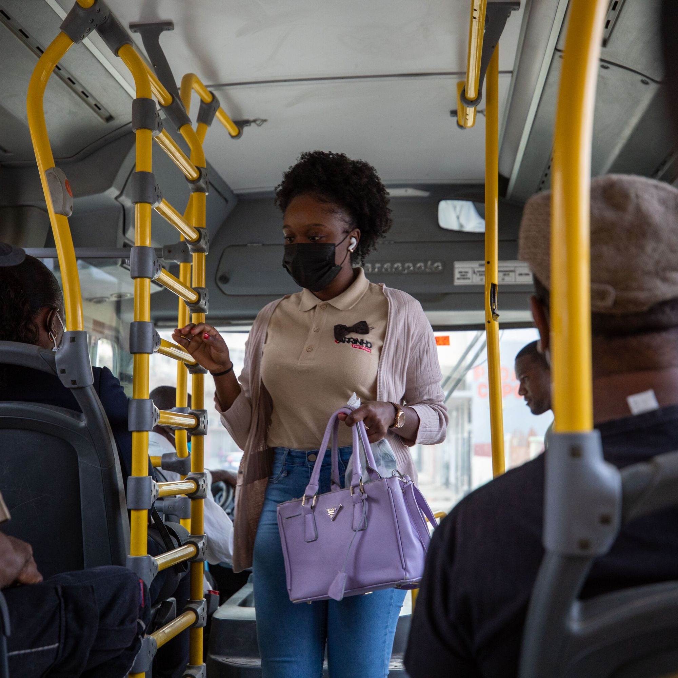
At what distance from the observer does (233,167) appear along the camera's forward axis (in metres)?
3.88

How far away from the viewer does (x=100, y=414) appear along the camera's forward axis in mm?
1772

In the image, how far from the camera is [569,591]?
703 millimetres

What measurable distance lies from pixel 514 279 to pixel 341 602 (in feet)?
9.16

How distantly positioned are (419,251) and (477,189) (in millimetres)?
524

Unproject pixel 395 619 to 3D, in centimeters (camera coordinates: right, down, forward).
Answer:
(15, 74, 179)

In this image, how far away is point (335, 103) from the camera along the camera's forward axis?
3.22m

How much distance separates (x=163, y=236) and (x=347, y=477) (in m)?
2.68

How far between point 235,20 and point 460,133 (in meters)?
1.44

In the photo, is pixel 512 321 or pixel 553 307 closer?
pixel 553 307

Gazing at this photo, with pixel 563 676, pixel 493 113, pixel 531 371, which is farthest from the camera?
pixel 531 371

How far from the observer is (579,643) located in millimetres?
722

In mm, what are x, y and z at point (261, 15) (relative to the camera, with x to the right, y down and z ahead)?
(-288, -1199, 2506)

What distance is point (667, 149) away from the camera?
3.07 m

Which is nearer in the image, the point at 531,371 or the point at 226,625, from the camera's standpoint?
the point at 226,625

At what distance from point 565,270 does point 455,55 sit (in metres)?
2.36

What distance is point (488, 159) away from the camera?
7.63 feet

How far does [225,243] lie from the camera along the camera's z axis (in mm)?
4234

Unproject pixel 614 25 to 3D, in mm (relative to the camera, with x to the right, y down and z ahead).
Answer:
(971, -1102, 2383)

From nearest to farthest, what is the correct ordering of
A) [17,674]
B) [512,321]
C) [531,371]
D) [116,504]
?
[17,674] < [116,504] < [531,371] < [512,321]

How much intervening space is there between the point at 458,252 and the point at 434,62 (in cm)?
143

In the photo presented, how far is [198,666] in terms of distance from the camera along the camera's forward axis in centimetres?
237

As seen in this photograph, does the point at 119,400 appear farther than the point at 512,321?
No
